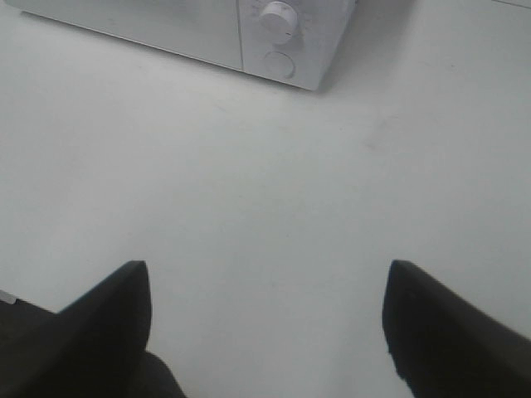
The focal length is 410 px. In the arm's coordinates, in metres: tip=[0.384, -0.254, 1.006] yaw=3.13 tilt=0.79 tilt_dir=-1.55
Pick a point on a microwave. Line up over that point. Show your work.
Microwave: at (207, 30)
Spot straight below the gripper: (266, 344)
Gap right in the picture: about -0.064 m
Gap up in the picture: about 0.322 m
Picture right, in the arm's axes = (cos(yaw), sin(yaw)) = (cos(3.13), sin(3.13)) = (-1.000, 0.012)
Picture up, in the arm's axes = (-sin(yaw), cos(yaw)) = (-0.012, -1.000)
Move = gap right * picture right + gap up * picture up = -0.064 * (-1.000, 0.012) + 0.322 * (-0.012, -1.000) = (0.060, -0.323) m
Target = tip + move = (0.384, -0.254) + (0.060, -0.323) = (0.444, -0.577) m
Distance to move = sqrt(0.060^2 + (-0.323)^2) = 0.329 m
Lined up already (within 0.02 m)? 0.329 >= 0.02, so no
